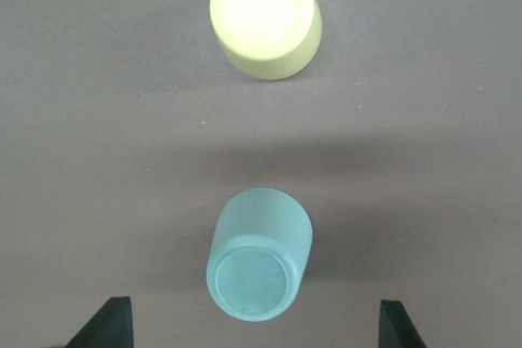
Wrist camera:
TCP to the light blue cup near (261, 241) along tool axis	8.4cm
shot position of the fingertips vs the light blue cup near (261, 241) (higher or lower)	lower
